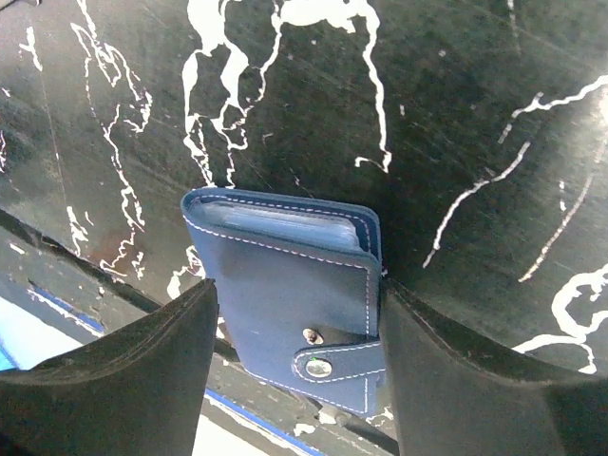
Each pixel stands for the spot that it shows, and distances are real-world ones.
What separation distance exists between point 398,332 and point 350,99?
6.6 cm

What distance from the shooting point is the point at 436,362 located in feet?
0.275

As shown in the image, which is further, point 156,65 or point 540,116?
point 156,65

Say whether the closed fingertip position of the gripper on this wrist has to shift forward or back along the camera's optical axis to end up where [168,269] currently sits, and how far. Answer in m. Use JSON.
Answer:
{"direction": "forward", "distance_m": 0.063}

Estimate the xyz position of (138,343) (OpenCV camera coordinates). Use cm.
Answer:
(-3.5, 2.4, 8.5)

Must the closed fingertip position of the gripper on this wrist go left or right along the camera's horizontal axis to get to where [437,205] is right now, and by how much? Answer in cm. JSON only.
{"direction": "right", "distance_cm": 4.2}

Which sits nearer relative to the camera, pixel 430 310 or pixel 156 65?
pixel 430 310

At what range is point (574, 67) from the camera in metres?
0.087

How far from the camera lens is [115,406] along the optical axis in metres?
0.067

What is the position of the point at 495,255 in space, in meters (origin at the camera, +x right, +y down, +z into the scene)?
(0.059, 0.008, 0.126)

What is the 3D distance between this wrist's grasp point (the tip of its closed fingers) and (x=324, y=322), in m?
0.018

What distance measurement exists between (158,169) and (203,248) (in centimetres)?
3.9

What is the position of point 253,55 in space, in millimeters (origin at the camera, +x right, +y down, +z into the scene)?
(-14, -48, 116)

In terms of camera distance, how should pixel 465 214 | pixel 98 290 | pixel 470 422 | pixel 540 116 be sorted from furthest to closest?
pixel 98 290 > pixel 465 214 > pixel 540 116 > pixel 470 422

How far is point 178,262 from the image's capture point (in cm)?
20.4

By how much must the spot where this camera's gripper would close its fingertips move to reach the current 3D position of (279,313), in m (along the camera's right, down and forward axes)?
(-0.007, 0.013, 0.011)

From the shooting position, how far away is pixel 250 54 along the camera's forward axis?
11.6cm

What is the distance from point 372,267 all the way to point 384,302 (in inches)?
0.57

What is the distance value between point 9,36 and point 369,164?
0.458ft

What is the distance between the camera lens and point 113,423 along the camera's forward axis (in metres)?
0.067

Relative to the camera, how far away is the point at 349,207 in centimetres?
13.5

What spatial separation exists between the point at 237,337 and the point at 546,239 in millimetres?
129

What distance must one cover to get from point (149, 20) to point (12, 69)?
0.079 meters

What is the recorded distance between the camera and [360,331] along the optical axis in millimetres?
148

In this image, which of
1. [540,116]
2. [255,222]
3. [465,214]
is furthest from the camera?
[255,222]

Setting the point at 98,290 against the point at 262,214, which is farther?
the point at 98,290

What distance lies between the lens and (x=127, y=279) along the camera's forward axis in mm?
240
